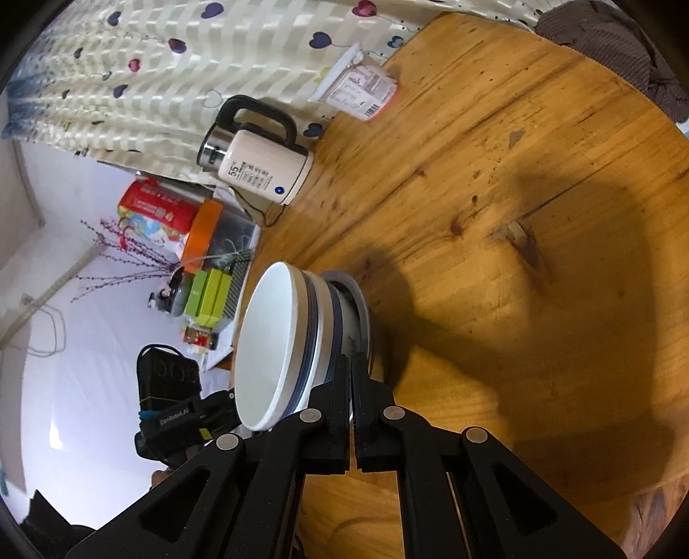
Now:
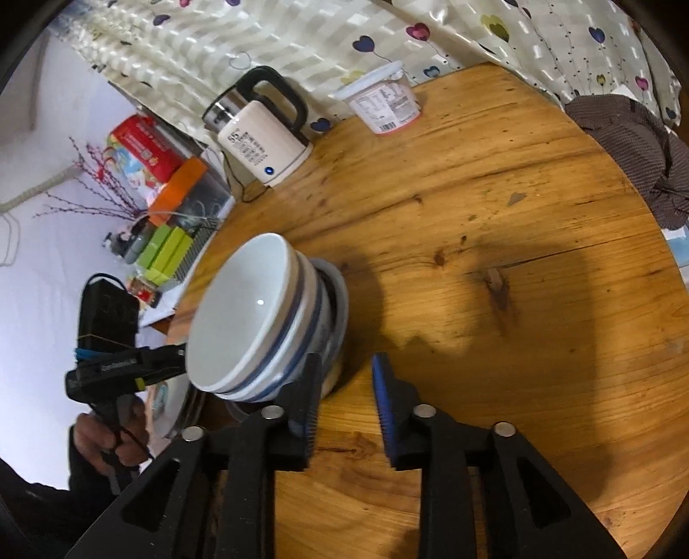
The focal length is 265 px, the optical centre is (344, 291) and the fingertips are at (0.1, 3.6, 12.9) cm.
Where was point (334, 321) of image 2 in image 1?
[359, 328]
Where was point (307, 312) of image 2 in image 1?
[327, 329]
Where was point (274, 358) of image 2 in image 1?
[307, 380]
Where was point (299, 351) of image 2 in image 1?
[331, 366]
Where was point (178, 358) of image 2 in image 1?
[231, 401]
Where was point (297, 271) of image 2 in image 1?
[307, 294]
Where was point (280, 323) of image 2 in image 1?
[301, 348]
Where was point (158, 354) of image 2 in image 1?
[209, 401]
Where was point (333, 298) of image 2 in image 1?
[354, 305]
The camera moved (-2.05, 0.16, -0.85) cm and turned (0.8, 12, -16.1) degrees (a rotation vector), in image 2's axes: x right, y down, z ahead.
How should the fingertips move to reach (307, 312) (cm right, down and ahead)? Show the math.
In image 1: (327, 329)
Lens distortion: small
Corrected for the turn = (327, 329) rotated by (-0.8, -12, 16.1) degrees = (259, 320)
Disparity in x = 259 - 307 = -48 px
Pixels from centre = 259 - 344 = -85 px
Depth = (focal length * move right - pixels from centre * move ahead) / disparity = (265 * (-2.05) - (-85) * (-0.85)) / (-48) = (-543.25 - 72.25) / (-48) = -615.5 / (-48) = 12.8 cm
Right of the camera = (x - centre x) * depth / focal length = (307 - 344) * 12.8 / 265 = -1.8 cm
Down from the camera = (y - centre y) * depth / focal length = (312 - 291) * 12.8 / 265 = 1.0 cm
Offset = (right, down, depth) - fingertips = (-1.8, 1.0, 12.8) - (0.1, 3.6, 12.9) = (-1.9, -2.6, -0.1) cm
Between the fingers? no
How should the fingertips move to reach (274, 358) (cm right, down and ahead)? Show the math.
In image 1: (307, 380)
Lens distortion: small
Corrected for the turn = (307, 380) rotated by (-0.8, -12, 16.1) degrees = (222, 367)
Disparity in x = 222 - 274 = -52 px
Pixels from centre = 222 - 344 = -122 px
Depth = (focal length * move right - pixels from centre * move ahead) / disparity = (265 * (-2.05) - (-122) * (-0.85)) / (-52) = (-543.25 - 103.7) / (-52) = -646.95 / (-52) = 12.4 cm
Right of the camera: about -3.4 cm
Down from the camera: about 3.3 cm
Offset = (right, down, depth) - fingertips = (-3.4, 3.3, 12.4) - (0.1, 3.6, 12.9) = (-3.5, -0.3, -0.5) cm
Between the fingers? maybe
